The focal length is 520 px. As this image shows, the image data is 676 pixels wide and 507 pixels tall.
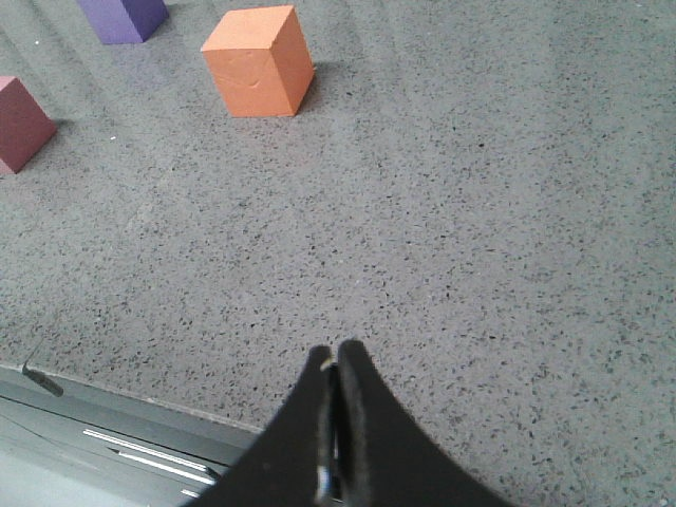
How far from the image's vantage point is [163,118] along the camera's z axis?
464 millimetres

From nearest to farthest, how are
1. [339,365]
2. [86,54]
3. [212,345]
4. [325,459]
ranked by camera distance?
1. [325,459]
2. [339,365]
3. [212,345]
4. [86,54]

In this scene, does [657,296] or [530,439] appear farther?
[657,296]

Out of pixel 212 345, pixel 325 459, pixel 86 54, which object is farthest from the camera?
pixel 86 54

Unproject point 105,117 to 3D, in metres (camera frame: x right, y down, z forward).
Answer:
(-0.214, -0.115, 0.488)

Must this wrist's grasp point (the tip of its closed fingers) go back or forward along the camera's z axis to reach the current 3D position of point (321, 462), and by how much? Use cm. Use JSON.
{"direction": "back", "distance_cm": 4.6}

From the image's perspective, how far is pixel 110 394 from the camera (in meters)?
0.295

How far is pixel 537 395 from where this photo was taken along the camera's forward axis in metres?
0.238

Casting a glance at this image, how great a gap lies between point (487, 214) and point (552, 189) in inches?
1.65

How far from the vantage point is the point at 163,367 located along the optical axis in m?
0.295

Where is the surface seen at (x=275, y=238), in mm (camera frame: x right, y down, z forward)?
(-39, -2, 339)

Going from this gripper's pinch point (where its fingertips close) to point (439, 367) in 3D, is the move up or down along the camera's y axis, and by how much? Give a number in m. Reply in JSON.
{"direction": "down", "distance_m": 0.030}

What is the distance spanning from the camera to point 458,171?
34.0cm

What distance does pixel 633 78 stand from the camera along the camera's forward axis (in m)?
0.359

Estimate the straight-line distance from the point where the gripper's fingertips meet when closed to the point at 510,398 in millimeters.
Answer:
151

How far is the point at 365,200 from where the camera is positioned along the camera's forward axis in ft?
1.126

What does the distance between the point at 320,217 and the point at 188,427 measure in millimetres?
148

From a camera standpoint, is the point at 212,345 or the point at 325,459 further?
the point at 212,345

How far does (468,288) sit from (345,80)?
0.232m

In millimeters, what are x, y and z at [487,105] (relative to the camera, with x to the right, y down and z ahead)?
(110, -98, 376)

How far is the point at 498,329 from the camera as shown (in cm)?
26.3

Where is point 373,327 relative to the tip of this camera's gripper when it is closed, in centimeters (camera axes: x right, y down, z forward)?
(1.8, 1.5, 16.3)

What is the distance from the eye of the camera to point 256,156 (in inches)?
15.71

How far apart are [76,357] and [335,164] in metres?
0.207

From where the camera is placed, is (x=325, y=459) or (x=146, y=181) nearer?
(x=325, y=459)

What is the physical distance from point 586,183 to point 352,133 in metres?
0.165

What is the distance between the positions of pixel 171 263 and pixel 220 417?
0.120 m
